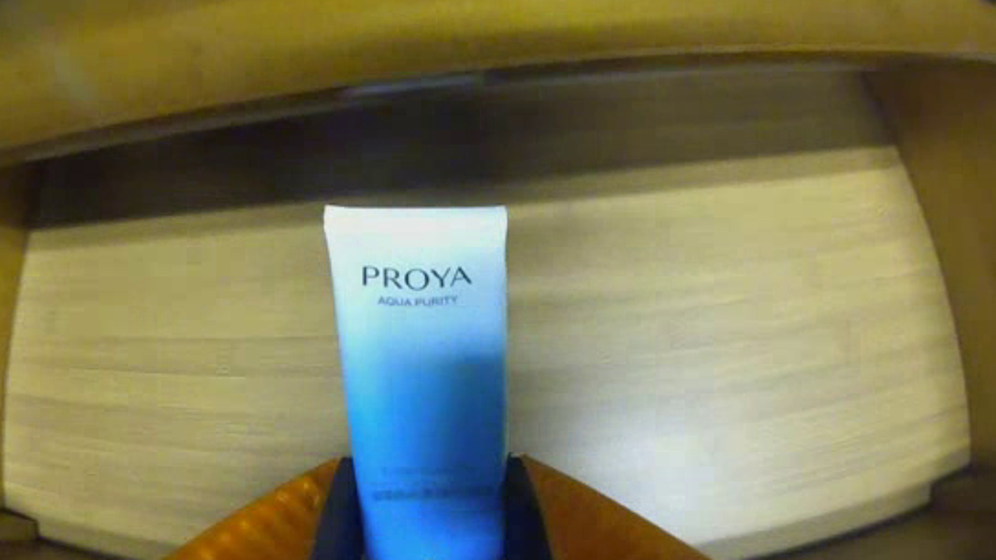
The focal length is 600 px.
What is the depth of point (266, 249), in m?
0.284
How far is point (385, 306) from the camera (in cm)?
12.3
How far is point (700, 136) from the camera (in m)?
0.277
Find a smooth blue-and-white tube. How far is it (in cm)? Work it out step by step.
Position in the image: (416, 255)
Edge pixels: (350, 424), (506, 424)
Apparent size = 506 - 350 = 156 px
True size ≈ 3.4 cm
Depth = focal length × true size / apparent size = 600 × 3.4 / 156 = 13.1 cm
